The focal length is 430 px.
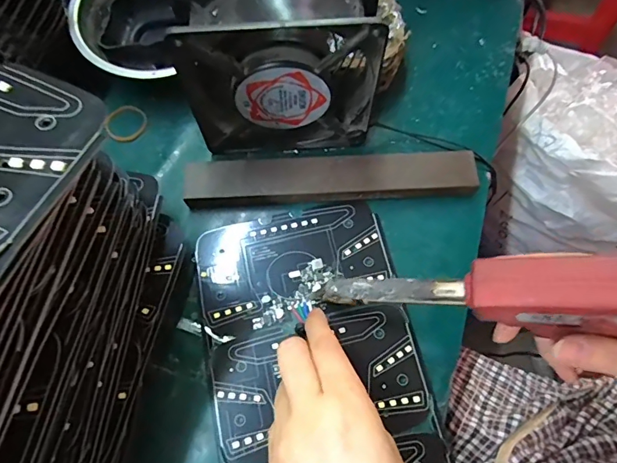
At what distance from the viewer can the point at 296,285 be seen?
298 mm

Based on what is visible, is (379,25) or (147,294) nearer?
(379,25)

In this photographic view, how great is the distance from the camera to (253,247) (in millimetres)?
308

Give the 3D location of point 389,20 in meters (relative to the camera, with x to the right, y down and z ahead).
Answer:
(0.063, -0.164, 0.338)

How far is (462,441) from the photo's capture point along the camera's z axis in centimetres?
34.7

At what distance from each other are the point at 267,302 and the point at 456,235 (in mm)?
141

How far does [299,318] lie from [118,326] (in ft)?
0.36

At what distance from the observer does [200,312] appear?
0.959 feet

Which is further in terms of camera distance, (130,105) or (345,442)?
(130,105)

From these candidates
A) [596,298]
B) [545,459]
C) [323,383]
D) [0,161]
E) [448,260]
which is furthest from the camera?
[545,459]

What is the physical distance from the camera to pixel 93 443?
0.23 metres

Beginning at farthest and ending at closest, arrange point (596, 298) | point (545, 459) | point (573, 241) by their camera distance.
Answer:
1. point (573, 241)
2. point (545, 459)
3. point (596, 298)

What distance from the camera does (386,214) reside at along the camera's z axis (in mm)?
314

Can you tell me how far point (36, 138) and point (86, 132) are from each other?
0.65 inches

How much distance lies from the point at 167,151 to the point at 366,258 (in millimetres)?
173

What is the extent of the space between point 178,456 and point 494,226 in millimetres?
674

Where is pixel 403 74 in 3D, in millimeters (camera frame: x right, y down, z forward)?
(78, -129, 356)

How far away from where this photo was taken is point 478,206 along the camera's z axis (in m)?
0.31

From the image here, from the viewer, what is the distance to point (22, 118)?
15.4 centimetres

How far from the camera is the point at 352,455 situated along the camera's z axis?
19.9 cm

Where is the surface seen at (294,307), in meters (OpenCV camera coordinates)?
(-0.009, 0.051, 0.292)

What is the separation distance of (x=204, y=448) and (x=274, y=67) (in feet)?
0.76

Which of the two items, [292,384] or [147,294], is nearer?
[292,384]
